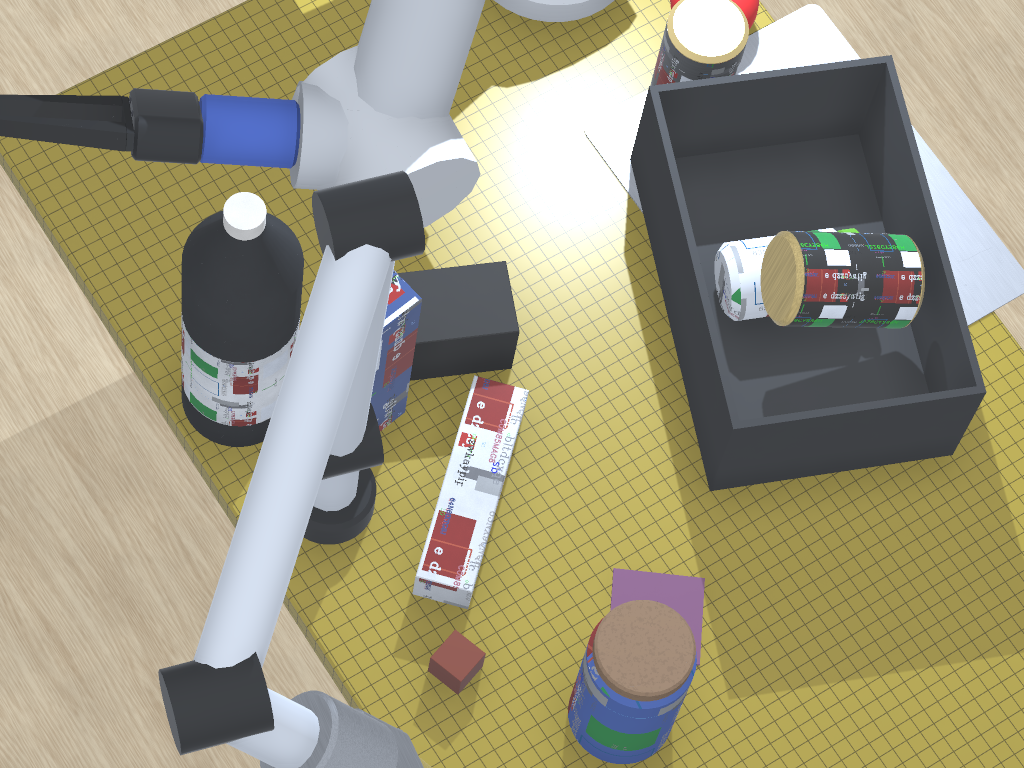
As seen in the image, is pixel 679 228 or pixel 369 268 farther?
pixel 679 228

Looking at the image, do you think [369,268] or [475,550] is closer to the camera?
[369,268]

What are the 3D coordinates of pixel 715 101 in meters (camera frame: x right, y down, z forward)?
(0.163, -0.226, 2.586)

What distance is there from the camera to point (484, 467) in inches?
98.18

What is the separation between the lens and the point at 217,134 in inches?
98.45

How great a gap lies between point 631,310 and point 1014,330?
0.993m

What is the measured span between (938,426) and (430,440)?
1.300 ft

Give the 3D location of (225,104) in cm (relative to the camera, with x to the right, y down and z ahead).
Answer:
(-22.2, -21.7, 250.8)

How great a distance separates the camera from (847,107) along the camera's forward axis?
2.640m

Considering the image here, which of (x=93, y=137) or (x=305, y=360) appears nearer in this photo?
(x=305, y=360)

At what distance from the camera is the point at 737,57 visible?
258.1cm

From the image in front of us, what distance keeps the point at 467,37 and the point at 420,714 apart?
1.708ft

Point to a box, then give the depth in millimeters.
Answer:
(470,492), 2484 millimeters

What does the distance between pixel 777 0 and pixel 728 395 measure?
1.281 m

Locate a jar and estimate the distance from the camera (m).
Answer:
[632,681], 2.309 m

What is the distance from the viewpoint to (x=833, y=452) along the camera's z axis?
8.264ft

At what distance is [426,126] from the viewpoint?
98.54 inches

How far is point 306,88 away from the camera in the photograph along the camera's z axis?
8.256 feet

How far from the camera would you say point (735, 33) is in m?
2.578
